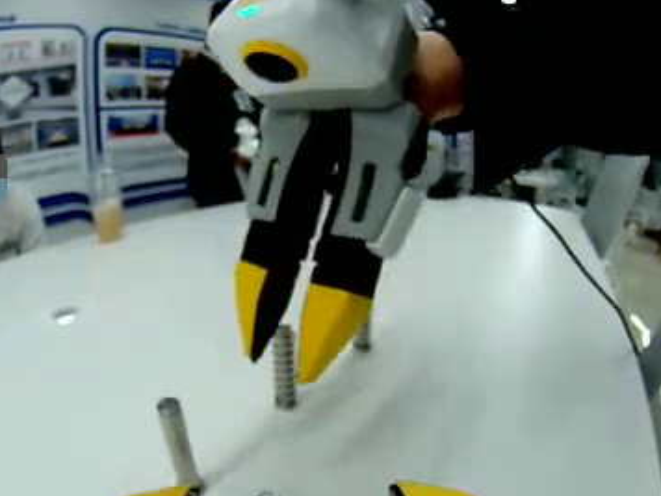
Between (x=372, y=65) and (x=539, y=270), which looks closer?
(x=372, y=65)

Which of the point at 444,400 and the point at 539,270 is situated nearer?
the point at 444,400

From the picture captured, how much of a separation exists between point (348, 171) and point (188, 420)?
0.185 metres

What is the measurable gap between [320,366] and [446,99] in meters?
0.144

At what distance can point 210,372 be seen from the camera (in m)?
0.287

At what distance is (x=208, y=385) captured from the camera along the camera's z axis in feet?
0.884

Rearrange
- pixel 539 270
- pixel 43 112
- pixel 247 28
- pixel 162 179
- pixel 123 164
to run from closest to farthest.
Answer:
pixel 247 28 < pixel 539 270 < pixel 43 112 < pixel 123 164 < pixel 162 179

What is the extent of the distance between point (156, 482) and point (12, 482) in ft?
0.323

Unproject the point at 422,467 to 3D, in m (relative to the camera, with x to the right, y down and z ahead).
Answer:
(0.054, 0.119, 0.190)

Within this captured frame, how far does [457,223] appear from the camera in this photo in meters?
0.942

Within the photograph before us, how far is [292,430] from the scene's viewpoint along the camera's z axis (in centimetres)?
22.3

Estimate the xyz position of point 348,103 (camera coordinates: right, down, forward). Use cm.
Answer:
(0.9, -6.5, 16.8)

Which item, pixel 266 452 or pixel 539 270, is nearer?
pixel 266 452

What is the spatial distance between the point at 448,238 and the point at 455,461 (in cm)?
61.9

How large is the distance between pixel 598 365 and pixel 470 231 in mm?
596

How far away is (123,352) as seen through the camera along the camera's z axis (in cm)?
31.6

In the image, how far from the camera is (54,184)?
5.666 feet

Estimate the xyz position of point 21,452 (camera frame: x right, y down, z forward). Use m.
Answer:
(-0.199, 0.126, 0.170)

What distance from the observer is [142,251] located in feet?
2.319

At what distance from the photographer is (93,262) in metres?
0.642

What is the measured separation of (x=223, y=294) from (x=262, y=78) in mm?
351

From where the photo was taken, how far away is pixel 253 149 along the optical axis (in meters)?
1.496

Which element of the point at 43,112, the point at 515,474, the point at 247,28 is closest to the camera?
the point at 247,28
